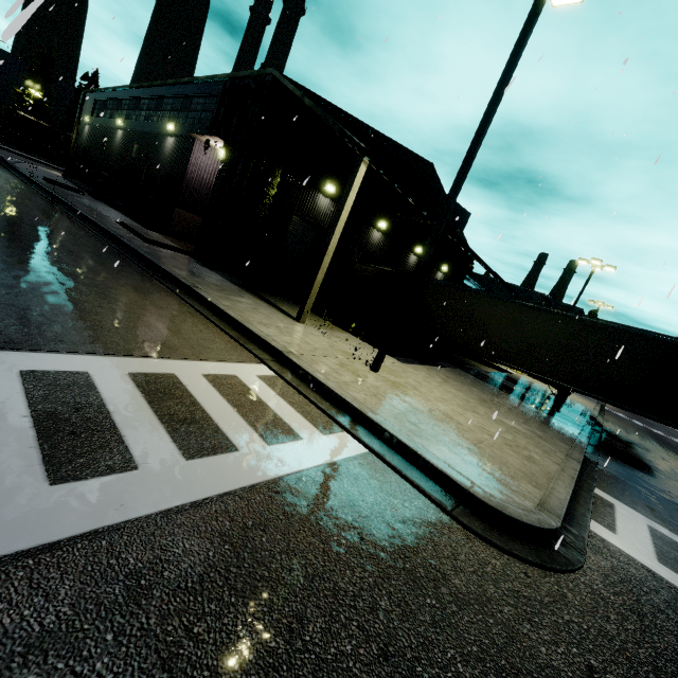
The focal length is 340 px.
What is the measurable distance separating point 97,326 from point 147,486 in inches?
144

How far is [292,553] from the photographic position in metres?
2.85

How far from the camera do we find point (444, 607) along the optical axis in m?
2.94

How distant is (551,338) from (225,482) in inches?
551

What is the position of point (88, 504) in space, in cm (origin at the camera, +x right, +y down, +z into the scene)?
(-188, 124, 254)

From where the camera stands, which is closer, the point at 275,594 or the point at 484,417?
the point at 275,594

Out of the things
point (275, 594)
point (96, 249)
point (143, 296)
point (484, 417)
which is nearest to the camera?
point (275, 594)

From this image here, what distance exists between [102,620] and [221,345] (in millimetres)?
5240

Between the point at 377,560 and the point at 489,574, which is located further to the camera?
the point at 489,574

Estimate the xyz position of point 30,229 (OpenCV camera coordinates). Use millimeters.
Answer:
(-8754, -3108, 9609)

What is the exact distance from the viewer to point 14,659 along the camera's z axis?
1.64 metres

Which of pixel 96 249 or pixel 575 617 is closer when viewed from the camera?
pixel 575 617

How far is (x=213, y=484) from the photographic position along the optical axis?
322cm

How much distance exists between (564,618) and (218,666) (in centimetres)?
342

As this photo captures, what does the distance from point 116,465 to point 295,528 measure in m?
1.68

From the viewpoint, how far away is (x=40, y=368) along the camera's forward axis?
3859 mm

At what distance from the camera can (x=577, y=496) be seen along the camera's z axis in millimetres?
6609

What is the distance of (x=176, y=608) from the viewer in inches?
83.5

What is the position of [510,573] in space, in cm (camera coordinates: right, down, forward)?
(188, 257, 372)

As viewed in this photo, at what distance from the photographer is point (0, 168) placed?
67.9ft

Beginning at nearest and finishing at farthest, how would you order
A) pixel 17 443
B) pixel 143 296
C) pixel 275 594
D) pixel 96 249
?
pixel 275 594 < pixel 17 443 < pixel 143 296 < pixel 96 249

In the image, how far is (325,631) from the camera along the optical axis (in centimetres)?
235

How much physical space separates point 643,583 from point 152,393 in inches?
278
